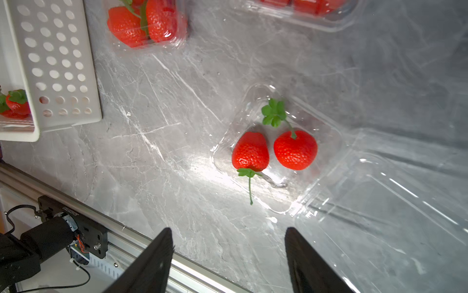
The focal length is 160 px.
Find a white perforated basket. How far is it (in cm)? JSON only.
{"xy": [46, 58], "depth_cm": 19.5}
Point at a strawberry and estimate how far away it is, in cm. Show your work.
Location: (251, 156)
Edges: (231, 159), (260, 171)
Span in pixels = sqrt((260 - 231)^2 + (171 - 159)^2) = 31 px
Real span ≈ 3.2 cm
Distance = focal length * real span / span in pixels = 160 * 3.2 / 31 = 16.5 cm
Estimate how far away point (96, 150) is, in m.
0.29
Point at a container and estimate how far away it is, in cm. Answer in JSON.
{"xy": [145, 39], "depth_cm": 17.7}
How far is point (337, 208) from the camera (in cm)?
18.1
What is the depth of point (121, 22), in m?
0.18
